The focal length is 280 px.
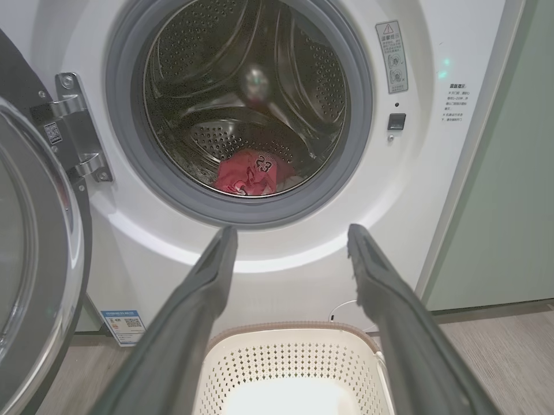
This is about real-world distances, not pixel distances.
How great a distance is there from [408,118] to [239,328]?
425 millimetres

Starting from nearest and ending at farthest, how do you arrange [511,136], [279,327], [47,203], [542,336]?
[47,203] < [511,136] < [279,327] < [542,336]

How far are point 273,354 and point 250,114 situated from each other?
0.53m

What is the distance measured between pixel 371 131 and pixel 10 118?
35.8cm

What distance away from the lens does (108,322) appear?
571 millimetres

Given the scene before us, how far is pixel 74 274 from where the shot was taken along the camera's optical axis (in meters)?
0.25

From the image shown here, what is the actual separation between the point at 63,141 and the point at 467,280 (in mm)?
674

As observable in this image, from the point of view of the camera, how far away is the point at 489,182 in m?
0.40

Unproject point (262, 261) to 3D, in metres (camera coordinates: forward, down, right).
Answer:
(0.498, 0.093, -0.024)

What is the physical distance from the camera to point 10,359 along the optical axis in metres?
0.24

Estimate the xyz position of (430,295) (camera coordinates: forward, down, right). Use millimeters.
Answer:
(546, 175, 303)

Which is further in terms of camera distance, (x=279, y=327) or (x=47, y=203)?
(x=279, y=327)

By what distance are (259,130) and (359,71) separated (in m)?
0.41

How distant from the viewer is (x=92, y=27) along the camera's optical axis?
0.30 meters

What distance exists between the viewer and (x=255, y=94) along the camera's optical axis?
0.68 meters

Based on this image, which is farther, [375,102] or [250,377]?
[250,377]

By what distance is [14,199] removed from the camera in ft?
0.88

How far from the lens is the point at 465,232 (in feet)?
1.49

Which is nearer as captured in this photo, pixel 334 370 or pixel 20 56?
pixel 20 56

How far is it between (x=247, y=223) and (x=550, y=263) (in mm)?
597

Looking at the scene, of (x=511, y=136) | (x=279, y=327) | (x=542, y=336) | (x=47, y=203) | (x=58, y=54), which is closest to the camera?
(x=47, y=203)

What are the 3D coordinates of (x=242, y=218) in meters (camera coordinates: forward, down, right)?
(0.453, 0.016, -0.054)

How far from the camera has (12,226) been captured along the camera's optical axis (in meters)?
0.28
